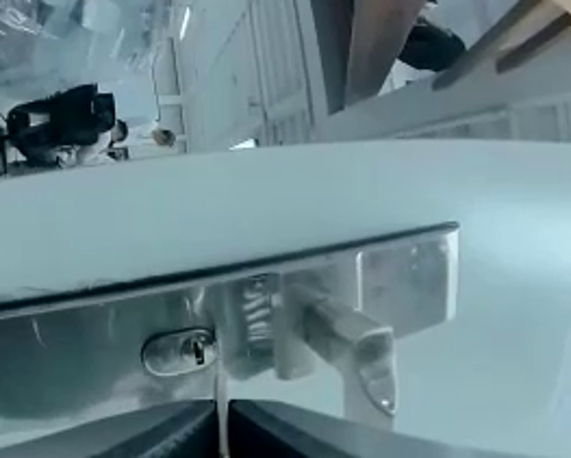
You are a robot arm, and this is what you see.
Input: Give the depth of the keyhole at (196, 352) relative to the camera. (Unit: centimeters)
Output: 15.6
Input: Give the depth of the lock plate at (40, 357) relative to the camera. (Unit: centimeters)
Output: 12.5
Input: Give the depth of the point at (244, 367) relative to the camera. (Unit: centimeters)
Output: 17.1
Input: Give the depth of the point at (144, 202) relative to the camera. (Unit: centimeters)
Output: 14.5
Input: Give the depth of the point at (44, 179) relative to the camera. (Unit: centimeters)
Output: 12.4
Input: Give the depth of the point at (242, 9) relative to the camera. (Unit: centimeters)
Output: 299.8
